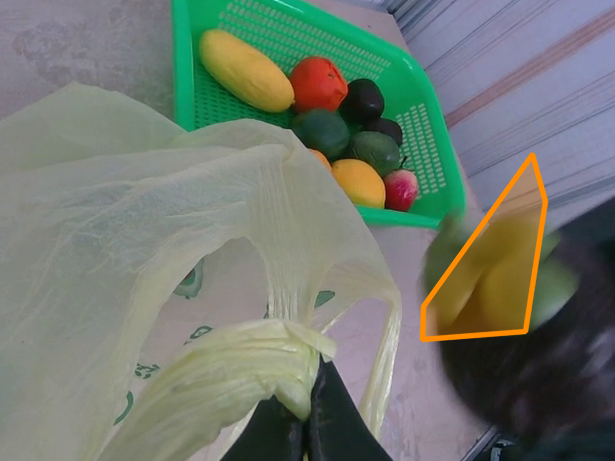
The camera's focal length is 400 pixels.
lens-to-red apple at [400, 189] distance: 0.521 m
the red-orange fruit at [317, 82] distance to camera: 0.479 m
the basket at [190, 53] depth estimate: 0.339 m
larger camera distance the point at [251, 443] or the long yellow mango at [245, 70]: The long yellow mango at [245, 70]
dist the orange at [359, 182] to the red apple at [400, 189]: 0.080 m
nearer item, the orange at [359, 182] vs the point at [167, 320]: The point at [167, 320]
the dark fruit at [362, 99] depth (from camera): 0.544 m
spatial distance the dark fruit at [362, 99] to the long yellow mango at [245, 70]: 0.183 m
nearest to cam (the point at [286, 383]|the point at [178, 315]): The point at [286, 383]
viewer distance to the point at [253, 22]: 0.447 m
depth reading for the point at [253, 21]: 0.446 m
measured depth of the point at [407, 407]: 0.478 m
